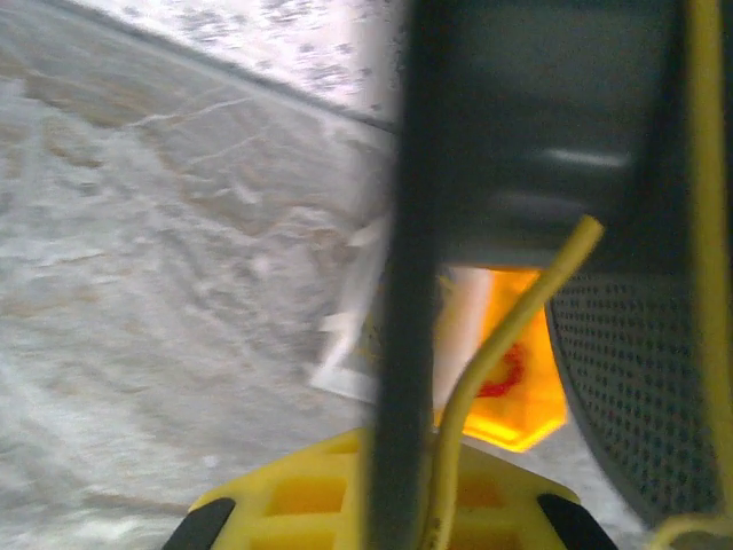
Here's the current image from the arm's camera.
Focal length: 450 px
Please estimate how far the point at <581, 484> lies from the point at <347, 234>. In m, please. About 0.409m.
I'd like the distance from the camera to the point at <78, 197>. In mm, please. That's 360mm.
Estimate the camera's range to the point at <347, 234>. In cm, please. It's roughly 45.4cm from the lens.
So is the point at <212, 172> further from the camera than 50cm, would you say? no
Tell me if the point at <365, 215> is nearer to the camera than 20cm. no
